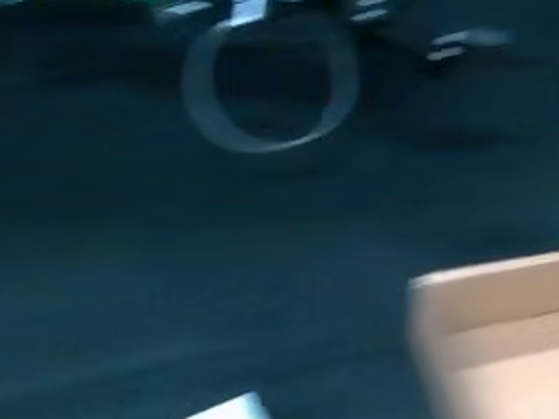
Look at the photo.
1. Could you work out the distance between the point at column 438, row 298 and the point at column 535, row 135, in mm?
~179 mm
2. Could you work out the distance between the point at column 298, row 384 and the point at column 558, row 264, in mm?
~132 mm
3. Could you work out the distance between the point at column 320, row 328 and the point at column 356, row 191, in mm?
~99 mm
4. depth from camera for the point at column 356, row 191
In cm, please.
Approximately 42.1 cm.
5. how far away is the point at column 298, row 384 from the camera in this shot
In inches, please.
About 13.0 in from the camera.
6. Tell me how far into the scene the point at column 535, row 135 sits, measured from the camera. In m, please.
0.453 m.
